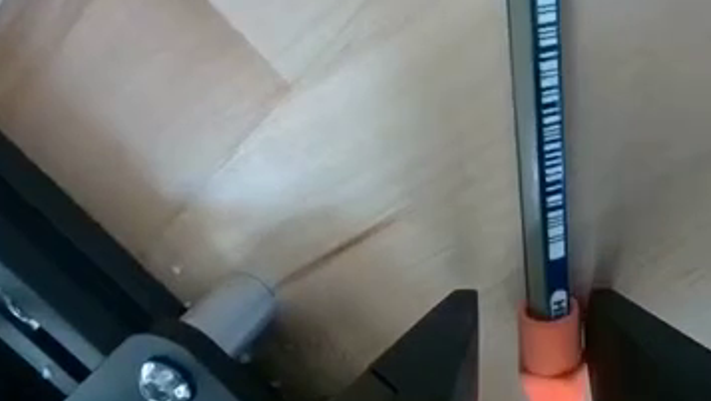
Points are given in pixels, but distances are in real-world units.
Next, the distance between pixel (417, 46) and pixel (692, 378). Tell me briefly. They're about 59 mm apart.
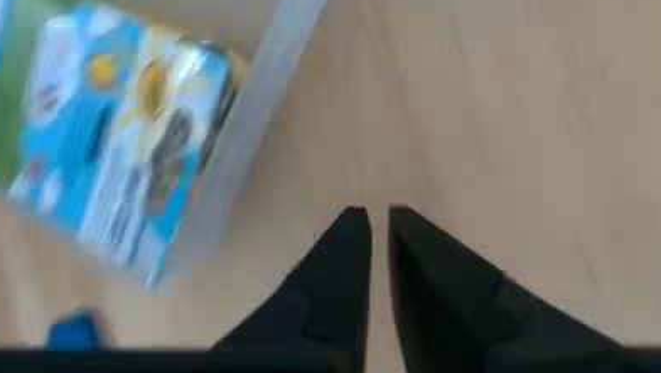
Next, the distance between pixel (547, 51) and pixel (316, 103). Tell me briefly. They're about 78 mm apart.
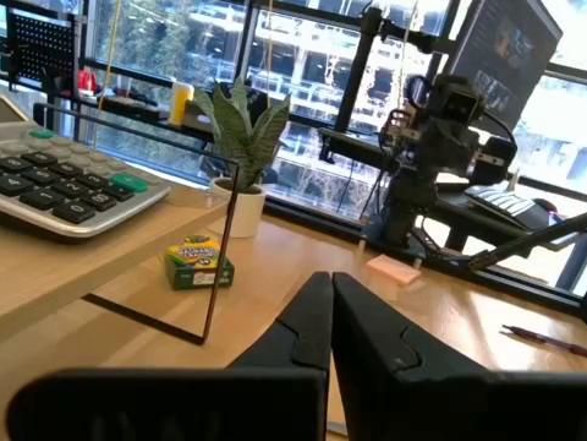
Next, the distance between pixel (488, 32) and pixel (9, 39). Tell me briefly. They're about 2549 mm apart.
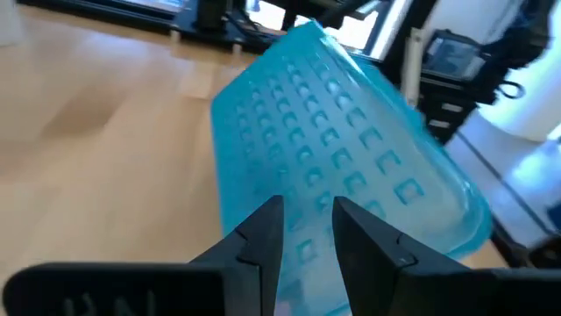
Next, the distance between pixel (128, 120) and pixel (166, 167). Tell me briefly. They're about 85 mm apart.
